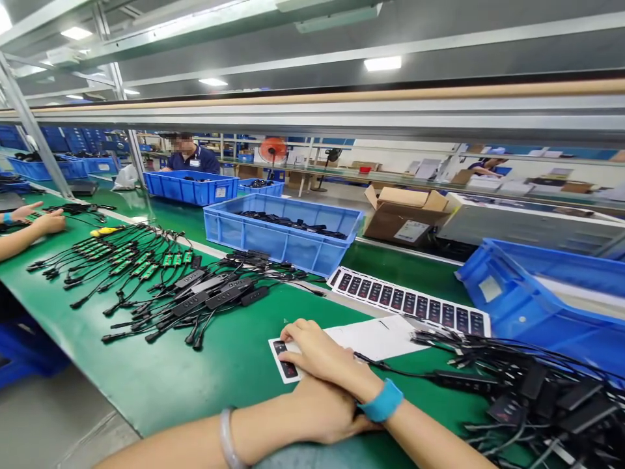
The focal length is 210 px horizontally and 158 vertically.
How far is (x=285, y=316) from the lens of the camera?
1.454ft

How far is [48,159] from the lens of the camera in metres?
0.71

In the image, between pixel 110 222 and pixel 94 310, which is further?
pixel 110 222

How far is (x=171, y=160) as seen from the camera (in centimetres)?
166.3

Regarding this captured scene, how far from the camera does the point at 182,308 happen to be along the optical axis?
36.7 centimetres

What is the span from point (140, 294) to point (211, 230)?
0.34 meters

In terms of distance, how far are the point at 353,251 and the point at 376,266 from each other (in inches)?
5.26

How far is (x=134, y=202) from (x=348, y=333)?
5.948ft

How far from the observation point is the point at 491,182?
174.91 inches

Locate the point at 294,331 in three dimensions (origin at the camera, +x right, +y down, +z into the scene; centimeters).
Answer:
(-3.2, 22.5, 36.5)

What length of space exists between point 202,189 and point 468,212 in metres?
1.12

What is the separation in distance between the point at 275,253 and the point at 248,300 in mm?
228

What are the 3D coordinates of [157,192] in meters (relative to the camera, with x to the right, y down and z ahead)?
(-0.952, -0.358, 1.091)

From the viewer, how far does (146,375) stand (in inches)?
10.22

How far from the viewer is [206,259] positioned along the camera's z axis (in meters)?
0.57

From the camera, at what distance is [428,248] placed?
1003 millimetres

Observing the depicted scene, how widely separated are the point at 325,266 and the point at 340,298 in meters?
0.12

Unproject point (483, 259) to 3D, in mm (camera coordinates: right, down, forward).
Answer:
(458, 94, 723)

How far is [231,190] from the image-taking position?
123.1 centimetres
